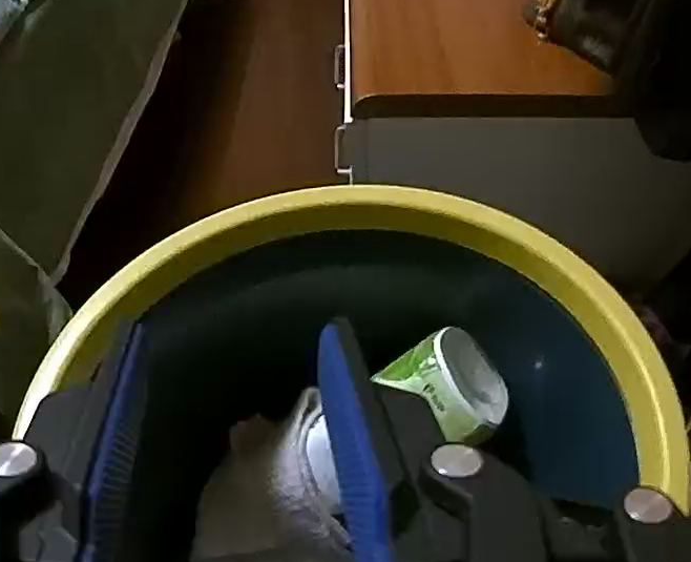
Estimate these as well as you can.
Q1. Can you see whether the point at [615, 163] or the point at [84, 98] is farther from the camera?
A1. The point at [84, 98]

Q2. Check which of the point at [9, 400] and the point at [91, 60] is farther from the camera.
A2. The point at [91, 60]

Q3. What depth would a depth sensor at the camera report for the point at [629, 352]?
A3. 22.4 centimeters

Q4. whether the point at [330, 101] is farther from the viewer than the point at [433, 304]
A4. Yes

